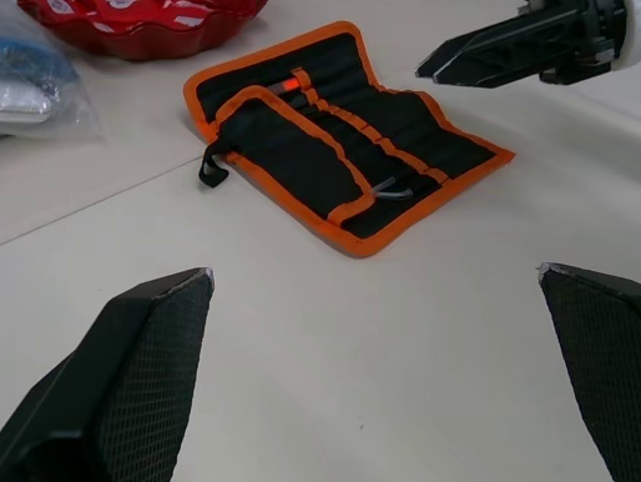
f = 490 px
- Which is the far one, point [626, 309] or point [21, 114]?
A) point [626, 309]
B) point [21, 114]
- B) point [21, 114]
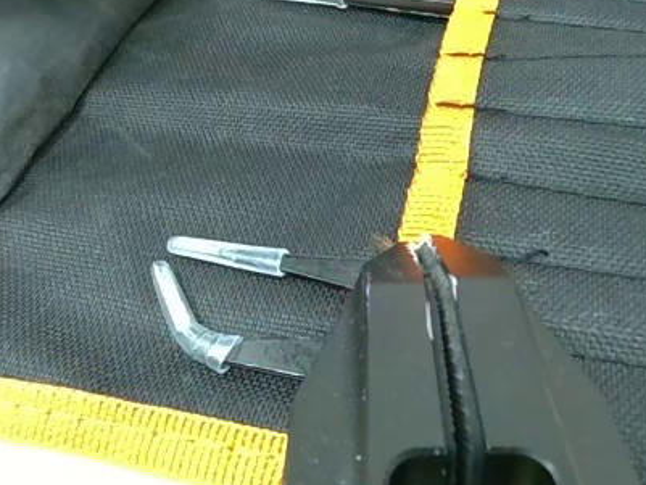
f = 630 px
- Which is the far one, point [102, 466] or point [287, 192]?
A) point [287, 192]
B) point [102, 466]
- A) point [287, 192]
